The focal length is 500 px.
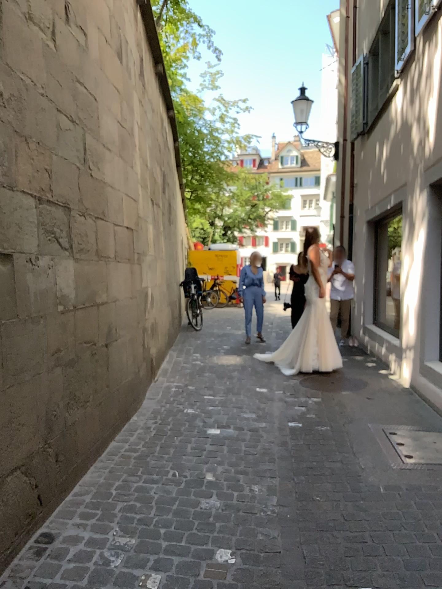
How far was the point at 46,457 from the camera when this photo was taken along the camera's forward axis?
250 cm

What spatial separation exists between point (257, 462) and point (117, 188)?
7.71 feet

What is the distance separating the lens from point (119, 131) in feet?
13.7

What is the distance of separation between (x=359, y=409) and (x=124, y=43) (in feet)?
12.9

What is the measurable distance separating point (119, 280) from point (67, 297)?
1.10 meters

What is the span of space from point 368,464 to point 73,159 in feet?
8.79

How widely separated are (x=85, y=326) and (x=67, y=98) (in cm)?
139

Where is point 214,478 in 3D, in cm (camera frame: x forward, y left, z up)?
(299, 5, -112)

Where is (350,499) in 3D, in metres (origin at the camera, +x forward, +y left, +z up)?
(2.75, -0.71, -1.14)

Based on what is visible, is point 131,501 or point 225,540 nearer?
point 225,540

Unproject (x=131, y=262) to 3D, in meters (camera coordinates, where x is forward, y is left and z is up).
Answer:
(4.34, 0.79, 0.27)

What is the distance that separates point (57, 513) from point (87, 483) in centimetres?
35

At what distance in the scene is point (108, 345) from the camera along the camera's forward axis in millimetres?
3625

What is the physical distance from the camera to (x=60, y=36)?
2.92 metres

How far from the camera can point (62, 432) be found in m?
2.71

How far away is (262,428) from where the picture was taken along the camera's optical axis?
393 centimetres

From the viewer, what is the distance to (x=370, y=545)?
7.58ft

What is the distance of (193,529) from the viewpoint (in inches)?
95.7

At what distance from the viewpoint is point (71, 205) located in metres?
2.97
